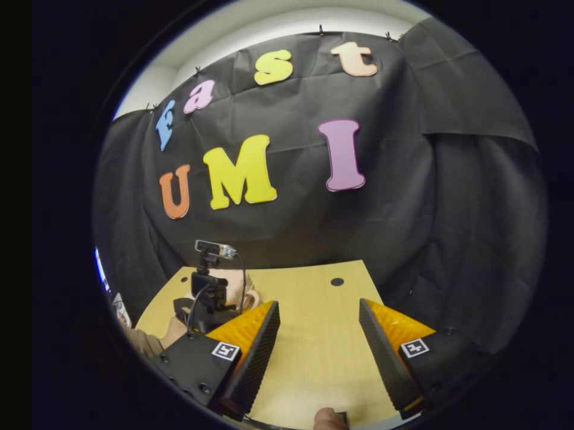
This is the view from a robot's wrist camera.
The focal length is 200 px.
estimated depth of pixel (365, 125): 67 cm
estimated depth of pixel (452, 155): 56 cm
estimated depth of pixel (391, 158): 70 cm
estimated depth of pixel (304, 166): 76 cm
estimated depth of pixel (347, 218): 80 cm
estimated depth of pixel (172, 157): 84 cm
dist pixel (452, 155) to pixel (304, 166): 63 cm
